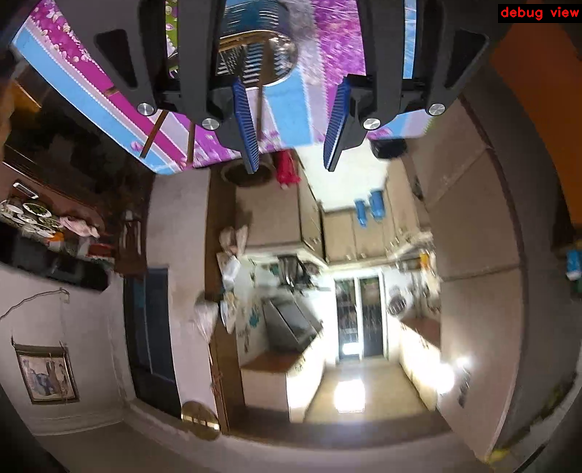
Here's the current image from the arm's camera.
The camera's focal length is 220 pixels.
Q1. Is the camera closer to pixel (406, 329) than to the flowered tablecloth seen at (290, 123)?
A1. nope

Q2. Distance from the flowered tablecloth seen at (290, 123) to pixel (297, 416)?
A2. The distance is about 6.5 ft.

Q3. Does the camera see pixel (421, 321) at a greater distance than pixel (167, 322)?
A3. yep

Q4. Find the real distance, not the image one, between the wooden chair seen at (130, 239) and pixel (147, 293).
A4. I'd say 1.6 ft.

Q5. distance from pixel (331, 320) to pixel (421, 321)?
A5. Best guess: 4.4 ft.

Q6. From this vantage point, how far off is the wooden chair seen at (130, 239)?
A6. I'd estimate 5.1 ft.

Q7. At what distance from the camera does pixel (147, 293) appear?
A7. Around 5.1 ft.

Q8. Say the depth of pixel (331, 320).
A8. About 10.3 ft from the camera.

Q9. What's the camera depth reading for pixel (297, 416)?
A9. Estimated at 4.4 ft.

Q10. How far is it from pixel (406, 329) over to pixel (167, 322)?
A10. About 8.3 ft apart.

